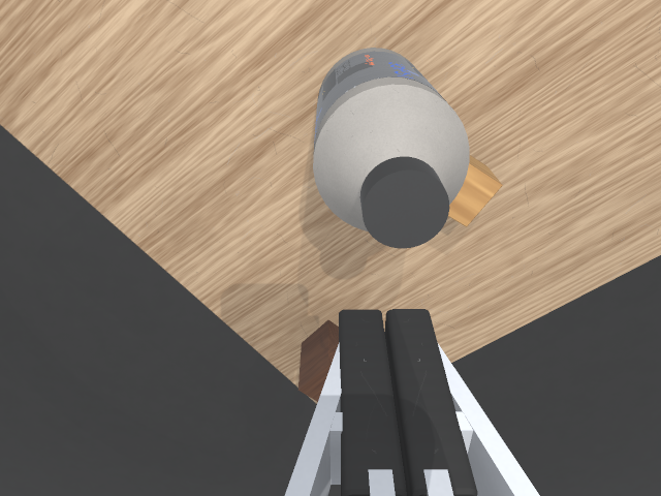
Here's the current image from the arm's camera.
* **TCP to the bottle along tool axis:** 0.092 m
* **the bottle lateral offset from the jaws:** right by 0.010 m
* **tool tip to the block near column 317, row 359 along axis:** 0.175 m
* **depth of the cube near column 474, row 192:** 0.280 m
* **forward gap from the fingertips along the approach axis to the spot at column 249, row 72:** 0.216 m
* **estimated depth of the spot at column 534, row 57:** 0.273 m
